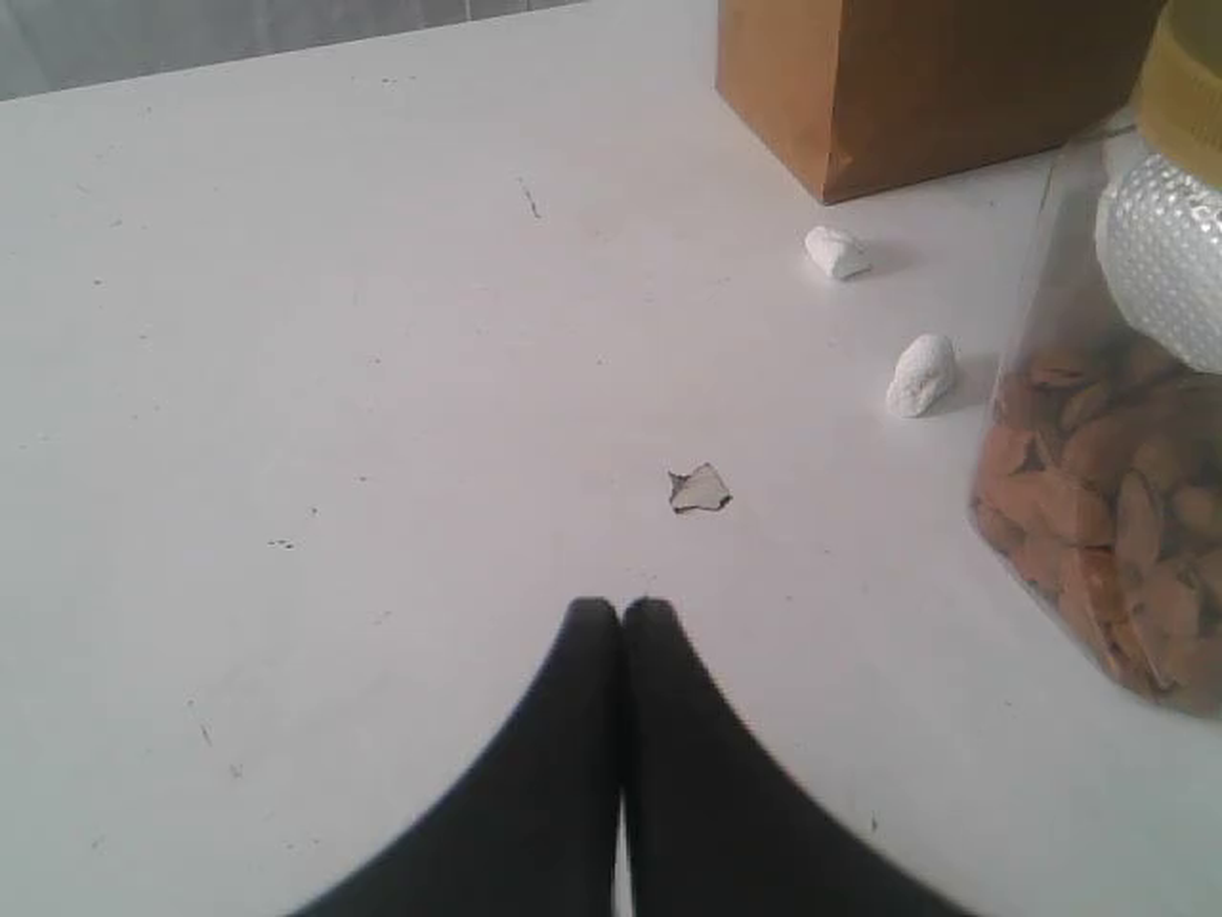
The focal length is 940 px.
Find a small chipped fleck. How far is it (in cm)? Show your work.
Pixel: (701, 490)
Edge pixels: (670, 489), (725, 486)
Size in the image = sqrt((725 - 670)^2 + (489 - 486)^2) = 55 px
True size ≈ 1.9 cm
Distance from the camera = focal length * true size / size in the image = 940 * 1.9 / 55 = 32.5 cm
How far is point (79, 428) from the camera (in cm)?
36.6
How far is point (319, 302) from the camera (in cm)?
42.1
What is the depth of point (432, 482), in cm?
33.0
